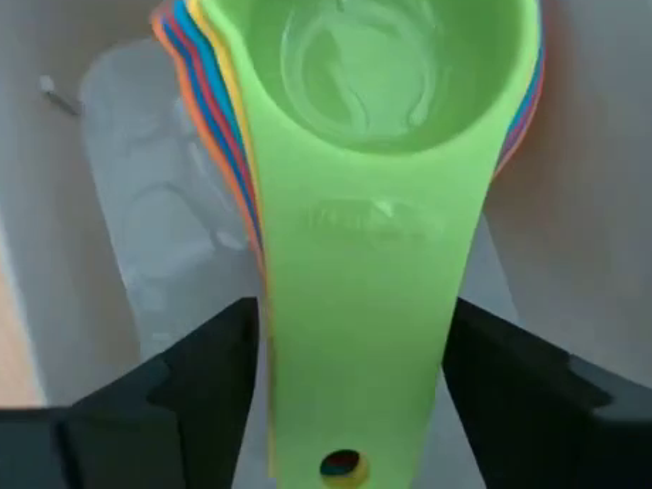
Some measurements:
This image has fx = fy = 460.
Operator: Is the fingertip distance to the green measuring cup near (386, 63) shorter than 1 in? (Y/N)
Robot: N
